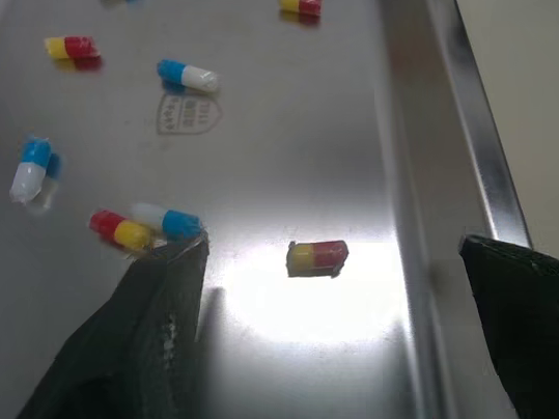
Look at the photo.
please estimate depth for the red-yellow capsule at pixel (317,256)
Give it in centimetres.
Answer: 12.0 centimetres
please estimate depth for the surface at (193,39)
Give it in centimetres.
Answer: 17.9 centimetres
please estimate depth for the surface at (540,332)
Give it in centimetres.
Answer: 6.7 centimetres
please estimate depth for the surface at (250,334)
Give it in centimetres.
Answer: 11.7 centimetres
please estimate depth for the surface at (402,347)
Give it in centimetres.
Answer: 11.4 centimetres
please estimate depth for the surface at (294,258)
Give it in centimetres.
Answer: 12.2 centimetres
